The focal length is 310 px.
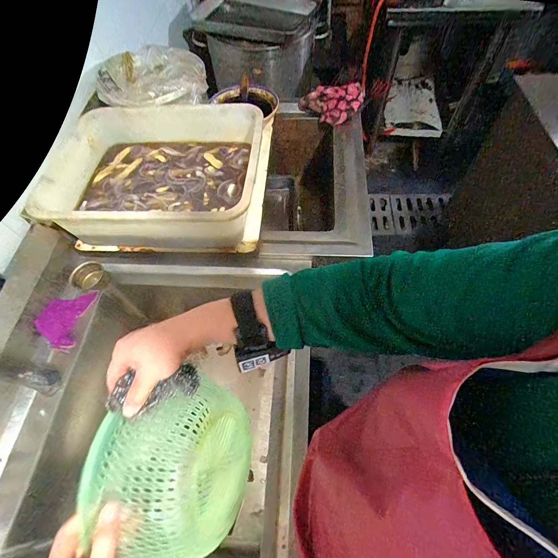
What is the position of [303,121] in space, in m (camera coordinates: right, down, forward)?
(0.072, -0.474, 0.940)

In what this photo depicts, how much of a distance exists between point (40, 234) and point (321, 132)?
0.77 metres

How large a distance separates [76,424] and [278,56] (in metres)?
1.47

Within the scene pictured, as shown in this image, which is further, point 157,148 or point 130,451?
point 157,148

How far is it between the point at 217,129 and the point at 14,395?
0.72 meters

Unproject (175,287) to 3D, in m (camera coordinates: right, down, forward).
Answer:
(-0.246, 0.020, 0.744)

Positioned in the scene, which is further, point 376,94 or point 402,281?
point 376,94

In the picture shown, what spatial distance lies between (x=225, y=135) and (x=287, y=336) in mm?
632

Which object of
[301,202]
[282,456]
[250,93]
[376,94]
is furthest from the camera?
[376,94]

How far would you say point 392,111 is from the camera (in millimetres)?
2084

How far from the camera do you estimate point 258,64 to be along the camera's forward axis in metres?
1.38

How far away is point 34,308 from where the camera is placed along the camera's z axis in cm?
63.6

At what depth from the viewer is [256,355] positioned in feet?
1.26

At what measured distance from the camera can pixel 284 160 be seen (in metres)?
1.08

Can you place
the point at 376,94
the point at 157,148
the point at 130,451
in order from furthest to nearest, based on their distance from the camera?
the point at 376,94
the point at 157,148
the point at 130,451

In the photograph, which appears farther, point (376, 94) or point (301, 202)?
point (376, 94)

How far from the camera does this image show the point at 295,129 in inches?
38.33

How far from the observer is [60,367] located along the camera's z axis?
0.63m

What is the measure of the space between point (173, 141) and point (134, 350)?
0.66m

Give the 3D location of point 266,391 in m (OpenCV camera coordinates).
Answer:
(-0.033, 0.291, 0.812)

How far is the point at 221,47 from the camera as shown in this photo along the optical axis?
55.75 inches

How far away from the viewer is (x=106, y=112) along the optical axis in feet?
2.46

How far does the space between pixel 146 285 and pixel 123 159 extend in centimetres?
32.6
